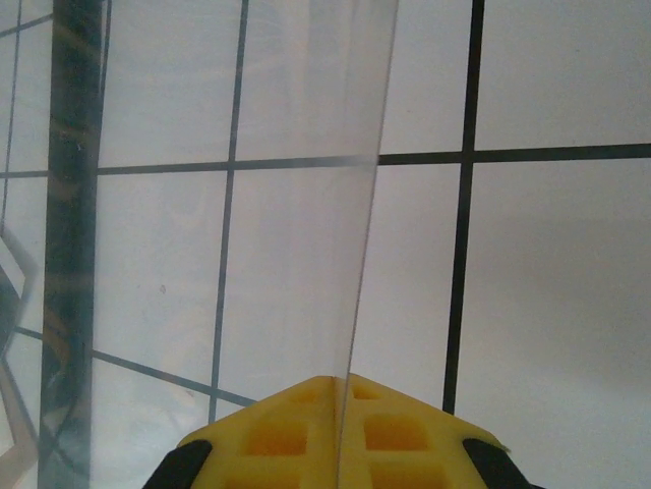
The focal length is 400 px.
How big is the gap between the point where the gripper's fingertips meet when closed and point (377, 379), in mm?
52

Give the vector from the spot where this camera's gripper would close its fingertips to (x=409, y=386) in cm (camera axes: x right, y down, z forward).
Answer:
(2.7, 1.2, 4.3)

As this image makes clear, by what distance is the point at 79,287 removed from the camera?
224 mm

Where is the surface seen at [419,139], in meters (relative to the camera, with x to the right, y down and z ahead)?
(0.032, -0.038, 0.138)

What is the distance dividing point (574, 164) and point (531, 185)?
1.2cm

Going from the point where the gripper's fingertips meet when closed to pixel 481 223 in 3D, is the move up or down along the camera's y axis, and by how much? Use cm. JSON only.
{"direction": "up", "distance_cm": 4.2}

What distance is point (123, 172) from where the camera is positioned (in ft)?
0.692

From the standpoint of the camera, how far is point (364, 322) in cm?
14.4

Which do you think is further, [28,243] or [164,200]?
[28,243]

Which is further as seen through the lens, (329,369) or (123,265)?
(123,265)

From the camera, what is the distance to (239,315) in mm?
170

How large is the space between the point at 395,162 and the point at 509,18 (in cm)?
5.6

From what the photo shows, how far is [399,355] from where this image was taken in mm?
138

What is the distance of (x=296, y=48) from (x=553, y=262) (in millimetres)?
125

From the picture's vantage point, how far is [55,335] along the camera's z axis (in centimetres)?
23.3

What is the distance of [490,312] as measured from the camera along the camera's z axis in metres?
0.125

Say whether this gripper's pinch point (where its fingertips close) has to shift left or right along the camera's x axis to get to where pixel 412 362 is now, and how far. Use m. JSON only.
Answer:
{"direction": "right", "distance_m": 0.027}

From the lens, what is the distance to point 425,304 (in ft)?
0.442

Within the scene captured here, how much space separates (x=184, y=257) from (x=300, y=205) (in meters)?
0.066

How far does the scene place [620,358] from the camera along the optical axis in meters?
0.109

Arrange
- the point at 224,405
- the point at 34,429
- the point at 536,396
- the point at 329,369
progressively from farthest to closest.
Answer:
the point at 34,429 > the point at 224,405 > the point at 329,369 > the point at 536,396

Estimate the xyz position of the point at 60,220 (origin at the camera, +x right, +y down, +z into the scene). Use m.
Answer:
(-0.157, -0.017, 0.236)

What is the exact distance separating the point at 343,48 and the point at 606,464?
159 millimetres

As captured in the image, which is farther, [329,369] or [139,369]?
[139,369]

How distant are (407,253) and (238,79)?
10.8cm

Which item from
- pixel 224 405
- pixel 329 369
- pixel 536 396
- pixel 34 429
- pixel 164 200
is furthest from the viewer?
pixel 34 429

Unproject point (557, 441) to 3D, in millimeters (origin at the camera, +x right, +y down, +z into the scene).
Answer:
(67, 56, 115)
